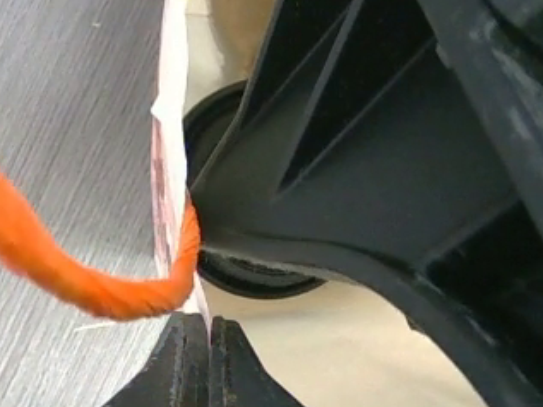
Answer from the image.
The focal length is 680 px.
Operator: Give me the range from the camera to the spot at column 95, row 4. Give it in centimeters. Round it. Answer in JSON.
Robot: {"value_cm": 36}
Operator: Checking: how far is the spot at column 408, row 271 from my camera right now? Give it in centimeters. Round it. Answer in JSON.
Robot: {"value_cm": 9}
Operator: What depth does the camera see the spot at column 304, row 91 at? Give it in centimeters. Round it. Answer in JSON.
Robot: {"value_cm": 13}
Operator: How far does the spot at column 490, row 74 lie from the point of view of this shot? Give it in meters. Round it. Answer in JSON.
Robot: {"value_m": 0.07}
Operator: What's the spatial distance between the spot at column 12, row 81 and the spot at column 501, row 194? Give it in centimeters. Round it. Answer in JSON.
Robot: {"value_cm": 33}
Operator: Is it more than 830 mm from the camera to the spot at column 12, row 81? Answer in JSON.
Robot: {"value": false}
